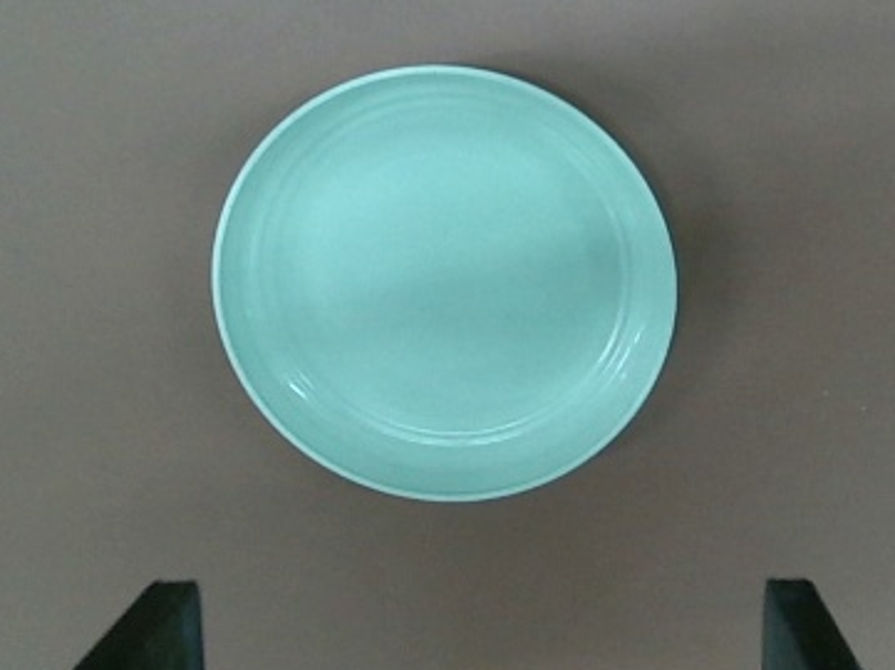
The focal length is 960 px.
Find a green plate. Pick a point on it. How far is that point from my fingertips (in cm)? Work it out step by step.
Where the fingertips would meet: pixel (485, 602), depth ≈ 16.4 cm
Green plate: pixel (447, 264), depth ≈ 42.9 cm
Forward = object depth - fingertip depth = 42.9 - 16.4 = 26.5 cm
Right of the fingertips ≈ -3.3 cm
Down from the fingertips ≈ -5.1 cm
Total distance = sqrt(forward^2 + right^2 + down^2) = sqrt(26.5^2 + (-3.3)^2 + (-5.1)^2) = 27.2 cm
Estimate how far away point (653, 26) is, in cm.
40.2
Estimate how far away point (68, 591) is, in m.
0.49
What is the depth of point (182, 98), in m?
0.41
